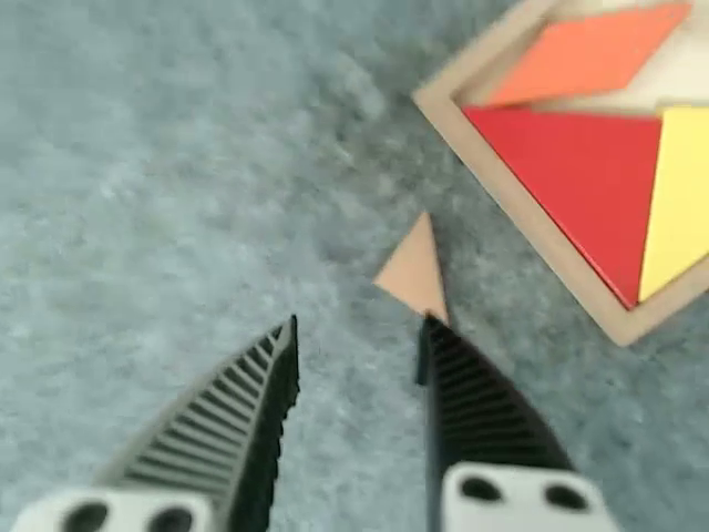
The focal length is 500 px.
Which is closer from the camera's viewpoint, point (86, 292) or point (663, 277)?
point (663, 277)

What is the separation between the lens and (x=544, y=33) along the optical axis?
0.177m

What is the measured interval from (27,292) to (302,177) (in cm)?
13.4

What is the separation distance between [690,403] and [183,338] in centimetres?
19.3

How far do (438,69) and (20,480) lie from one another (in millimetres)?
250

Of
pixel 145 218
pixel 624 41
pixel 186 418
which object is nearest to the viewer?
pixel 186 418

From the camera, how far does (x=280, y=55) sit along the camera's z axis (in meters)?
0.192

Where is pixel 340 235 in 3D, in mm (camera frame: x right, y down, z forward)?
(-5, -13, 191)

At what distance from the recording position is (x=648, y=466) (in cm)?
18.2

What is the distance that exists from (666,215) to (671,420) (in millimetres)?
73

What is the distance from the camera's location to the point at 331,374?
0.199 meters

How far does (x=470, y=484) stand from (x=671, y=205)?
139mm

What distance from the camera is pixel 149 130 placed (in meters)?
0.207

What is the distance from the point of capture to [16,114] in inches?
8.56

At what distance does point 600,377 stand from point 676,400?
2.6cm

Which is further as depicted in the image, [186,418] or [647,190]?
[647,190]

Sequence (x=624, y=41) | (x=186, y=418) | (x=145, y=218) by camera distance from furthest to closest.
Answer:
(x=145, y=218) > (x=624, y=41) > (x=186, y=418)

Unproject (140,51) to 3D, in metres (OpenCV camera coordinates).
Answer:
(-0.086, -0.088, 0.203)

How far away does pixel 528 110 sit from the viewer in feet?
0.589

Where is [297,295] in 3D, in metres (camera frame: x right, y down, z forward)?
(-0.022, 0.010, 0.198)

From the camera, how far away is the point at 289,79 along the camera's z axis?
19.3 centimetres

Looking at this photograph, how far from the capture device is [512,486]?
0.074 meters

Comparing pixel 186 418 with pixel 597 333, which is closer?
pixel 186 418
